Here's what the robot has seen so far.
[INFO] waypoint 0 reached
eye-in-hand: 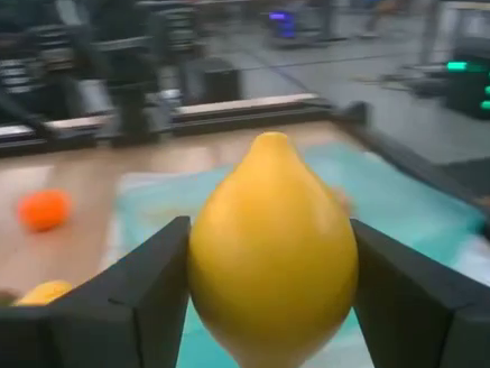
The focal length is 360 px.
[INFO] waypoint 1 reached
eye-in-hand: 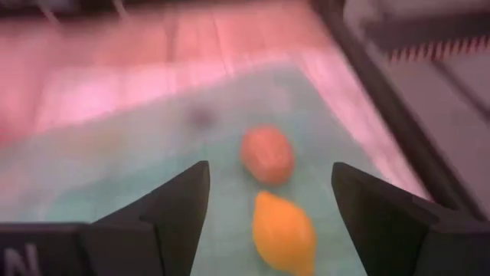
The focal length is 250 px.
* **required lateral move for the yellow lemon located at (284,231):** right
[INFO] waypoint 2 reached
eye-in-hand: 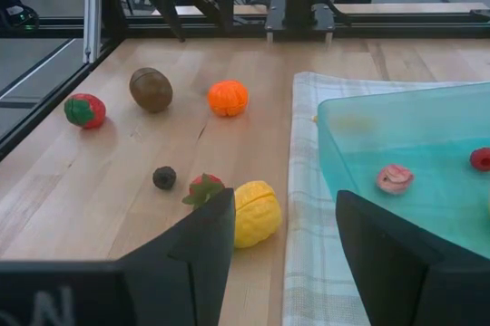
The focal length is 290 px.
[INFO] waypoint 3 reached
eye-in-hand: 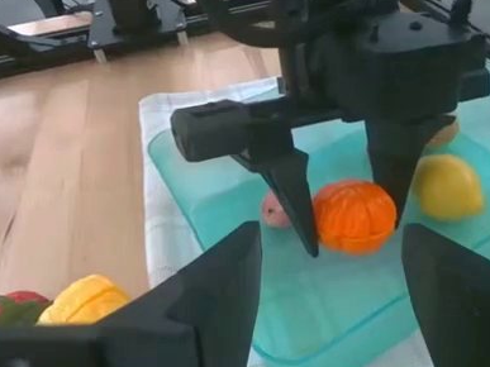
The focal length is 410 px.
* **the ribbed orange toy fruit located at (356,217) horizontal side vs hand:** right
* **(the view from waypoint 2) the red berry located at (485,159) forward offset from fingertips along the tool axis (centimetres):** 17
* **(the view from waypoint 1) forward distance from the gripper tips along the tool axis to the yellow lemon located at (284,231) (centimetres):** 4
